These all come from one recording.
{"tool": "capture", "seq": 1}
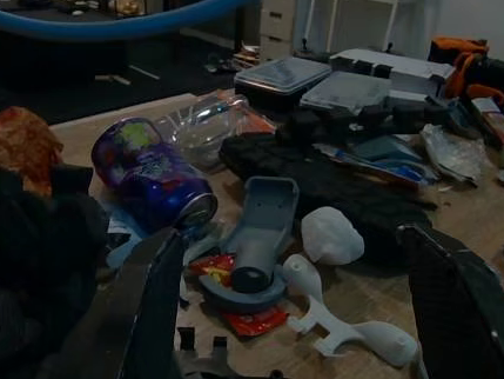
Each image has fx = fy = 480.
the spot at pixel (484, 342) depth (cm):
7.4
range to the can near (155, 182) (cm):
38.8
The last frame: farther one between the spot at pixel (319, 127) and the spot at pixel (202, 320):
spot at pixel (319, 127)
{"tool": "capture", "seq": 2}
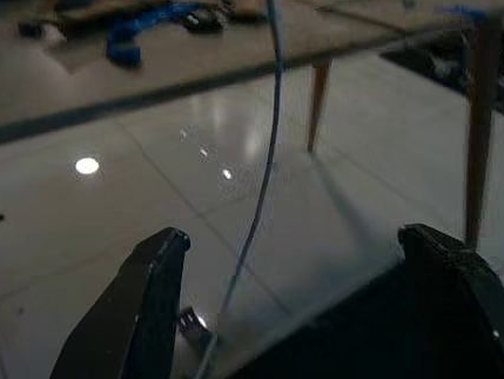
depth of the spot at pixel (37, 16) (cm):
53.4
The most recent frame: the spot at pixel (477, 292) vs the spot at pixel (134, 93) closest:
spot at pixel (477, 292)
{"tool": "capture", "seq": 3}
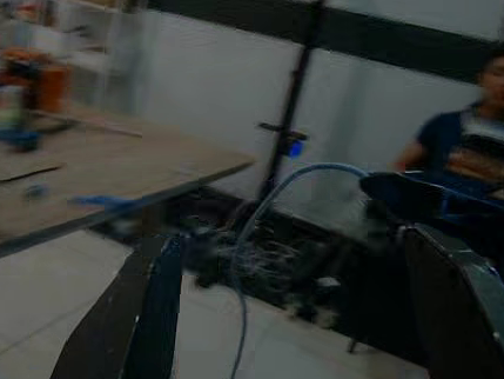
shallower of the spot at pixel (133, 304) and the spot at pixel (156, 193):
spot at pixel (133, 304)
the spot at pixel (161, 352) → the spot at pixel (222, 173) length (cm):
75.3
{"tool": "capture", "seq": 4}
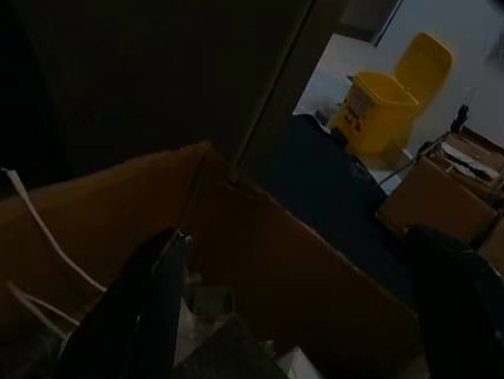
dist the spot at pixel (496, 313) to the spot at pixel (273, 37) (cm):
58.9
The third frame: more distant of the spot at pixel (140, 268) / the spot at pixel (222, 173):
spot at pixel (222, 173)
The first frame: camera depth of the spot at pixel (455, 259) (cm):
8.6
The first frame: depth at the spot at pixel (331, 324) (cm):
32.6
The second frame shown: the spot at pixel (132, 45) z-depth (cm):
49.6
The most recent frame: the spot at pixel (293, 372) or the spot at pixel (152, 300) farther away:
spot at pixel (293, 372)
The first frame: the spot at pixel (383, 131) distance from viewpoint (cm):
59.5
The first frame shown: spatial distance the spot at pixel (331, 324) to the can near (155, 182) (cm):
17.6
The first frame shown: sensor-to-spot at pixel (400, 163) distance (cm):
55.2
